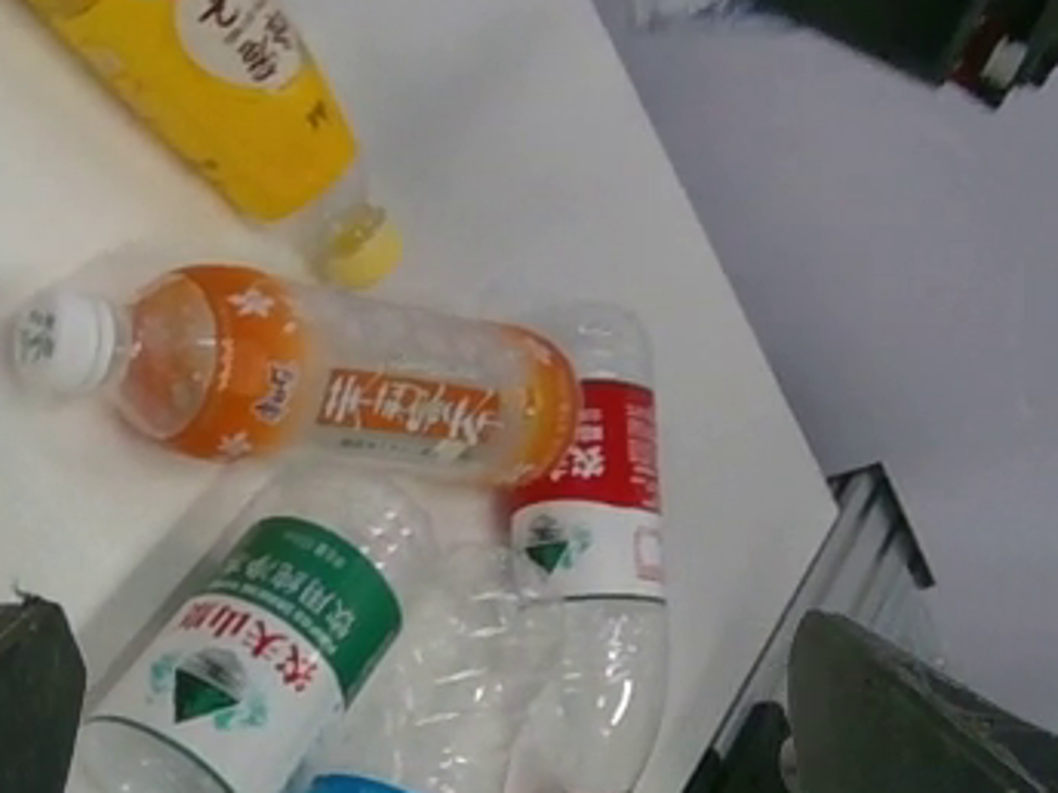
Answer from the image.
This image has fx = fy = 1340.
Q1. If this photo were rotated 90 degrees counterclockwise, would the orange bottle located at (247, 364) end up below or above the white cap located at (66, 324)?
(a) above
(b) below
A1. (a) above

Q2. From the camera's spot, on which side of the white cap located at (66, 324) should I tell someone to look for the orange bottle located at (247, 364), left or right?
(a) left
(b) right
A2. (b) right

